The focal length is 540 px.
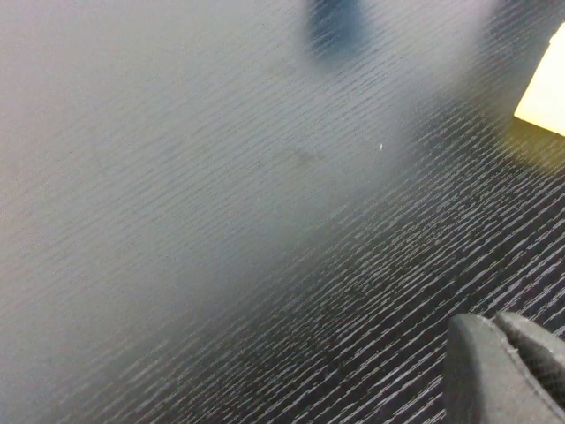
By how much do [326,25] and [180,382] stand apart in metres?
0.221

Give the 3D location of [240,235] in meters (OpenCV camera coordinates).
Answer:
(-0.023, 0.009, 0.276)

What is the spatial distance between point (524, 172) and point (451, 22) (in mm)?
105

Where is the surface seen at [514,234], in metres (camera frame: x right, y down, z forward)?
(0.111, 0.008, 0.262)

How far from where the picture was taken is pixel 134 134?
0.309m

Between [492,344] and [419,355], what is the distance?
0.154 metres

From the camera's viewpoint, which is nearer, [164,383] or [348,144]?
[164,383]

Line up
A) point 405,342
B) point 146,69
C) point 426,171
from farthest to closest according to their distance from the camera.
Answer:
point 146,69
point 426,171
point 405,342

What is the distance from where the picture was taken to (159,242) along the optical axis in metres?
0.279

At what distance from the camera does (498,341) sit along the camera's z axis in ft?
0.320

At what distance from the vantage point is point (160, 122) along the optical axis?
0.311 metres

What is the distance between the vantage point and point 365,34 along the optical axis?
0.322m

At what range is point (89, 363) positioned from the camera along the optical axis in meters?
0.257

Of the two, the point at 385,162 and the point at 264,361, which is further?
the point at 385,162

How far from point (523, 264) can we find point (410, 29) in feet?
0.502

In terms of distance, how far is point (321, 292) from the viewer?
0.260 meters

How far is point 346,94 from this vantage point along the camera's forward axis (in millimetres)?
305

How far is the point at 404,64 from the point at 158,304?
19.1 cm

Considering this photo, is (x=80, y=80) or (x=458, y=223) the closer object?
(x=458, y=223)

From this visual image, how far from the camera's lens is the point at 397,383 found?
9.42 inches

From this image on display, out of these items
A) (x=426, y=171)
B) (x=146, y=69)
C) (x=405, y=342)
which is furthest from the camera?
(x=146, y=69)

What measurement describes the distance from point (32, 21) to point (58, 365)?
0.746 ft

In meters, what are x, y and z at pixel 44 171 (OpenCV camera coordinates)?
(-0.135, -0.026, 0.304)
